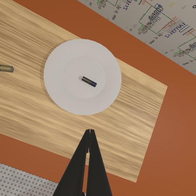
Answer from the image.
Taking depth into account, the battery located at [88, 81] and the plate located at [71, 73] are 64 millimetres apart.
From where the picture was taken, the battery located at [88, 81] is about 384 millimetres away.
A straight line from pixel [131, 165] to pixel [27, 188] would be 915 millimetres long.
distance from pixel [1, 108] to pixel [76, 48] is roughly 282 millimetres
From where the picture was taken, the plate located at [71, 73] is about 388 millimetres away.
